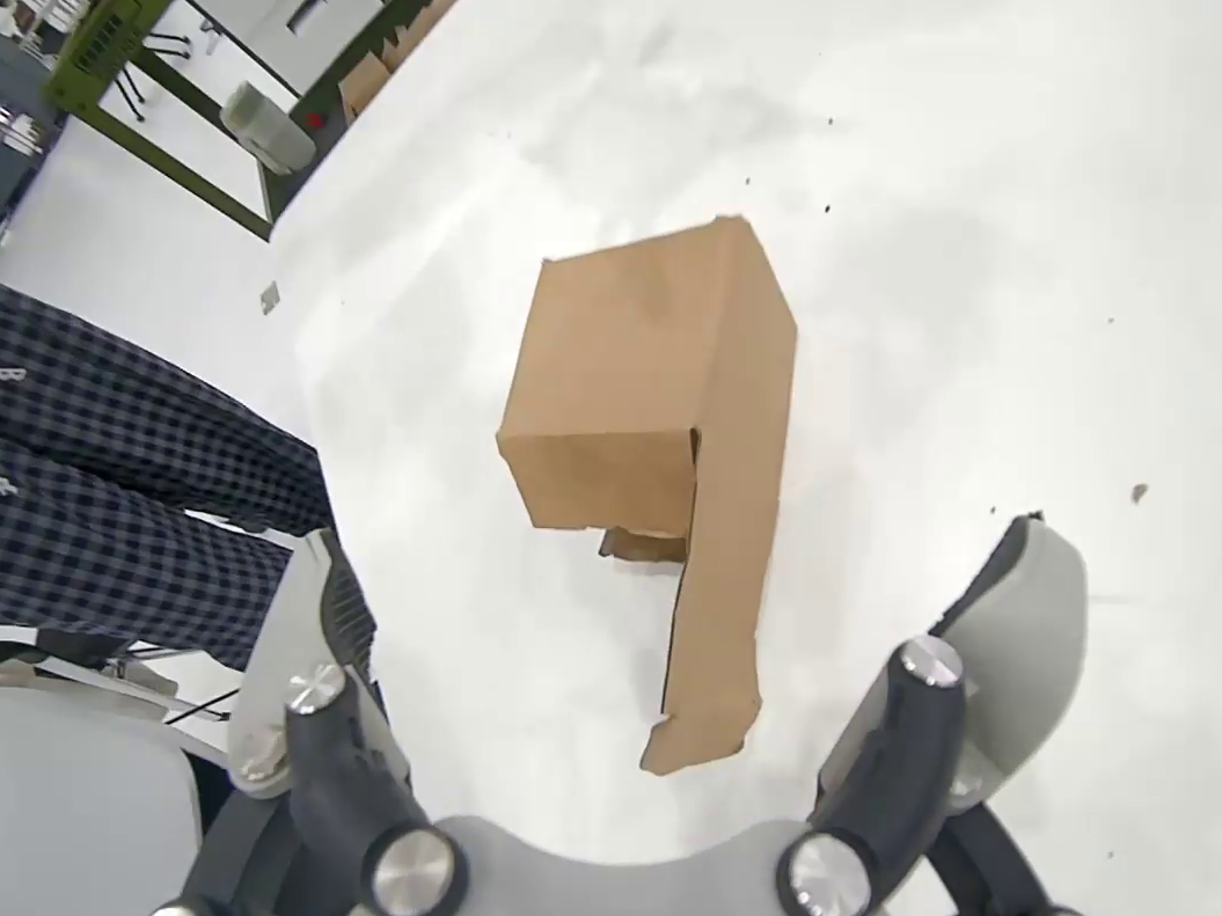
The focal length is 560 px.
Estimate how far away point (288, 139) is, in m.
0.826
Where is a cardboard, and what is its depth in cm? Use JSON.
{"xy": [646, 410], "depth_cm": 17.1}
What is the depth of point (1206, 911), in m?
0.138
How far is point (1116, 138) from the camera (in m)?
0.209
